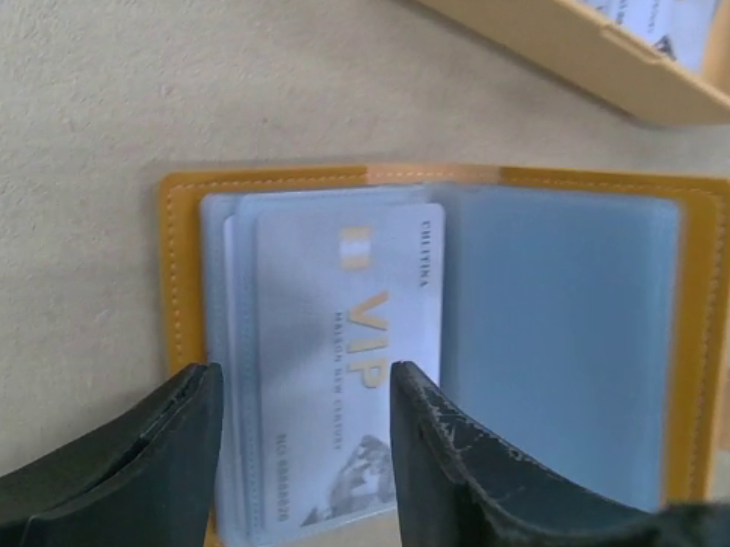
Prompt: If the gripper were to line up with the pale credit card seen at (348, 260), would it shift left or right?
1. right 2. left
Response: 1. right

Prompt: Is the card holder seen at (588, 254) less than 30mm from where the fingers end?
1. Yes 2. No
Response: 2. No

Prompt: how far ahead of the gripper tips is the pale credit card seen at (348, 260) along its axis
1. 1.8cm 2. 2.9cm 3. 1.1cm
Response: 2. 2.9cm

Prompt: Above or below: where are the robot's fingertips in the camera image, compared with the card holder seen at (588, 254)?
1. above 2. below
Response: 2. below

